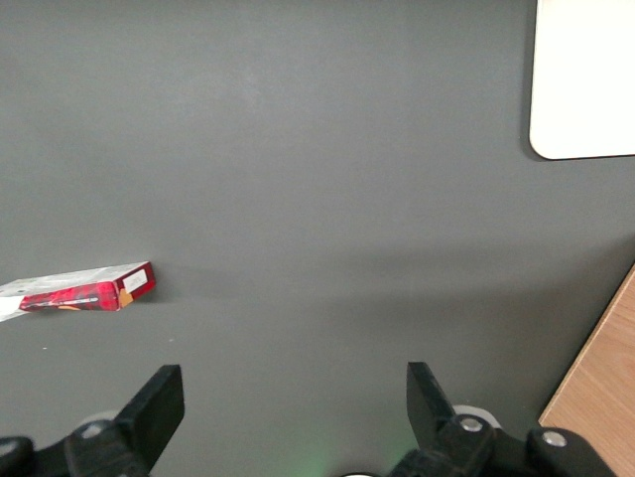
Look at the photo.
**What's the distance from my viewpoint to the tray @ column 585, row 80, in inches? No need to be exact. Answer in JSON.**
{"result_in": 20}

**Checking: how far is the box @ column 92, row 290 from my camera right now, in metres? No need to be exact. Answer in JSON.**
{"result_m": 0.49}

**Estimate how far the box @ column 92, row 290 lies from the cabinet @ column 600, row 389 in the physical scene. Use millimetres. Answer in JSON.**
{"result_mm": 688}

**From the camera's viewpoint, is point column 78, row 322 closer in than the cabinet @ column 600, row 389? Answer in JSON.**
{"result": false}

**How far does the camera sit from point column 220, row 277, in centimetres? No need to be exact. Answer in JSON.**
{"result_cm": 59}

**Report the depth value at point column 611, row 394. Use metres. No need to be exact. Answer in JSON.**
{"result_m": 0.50}

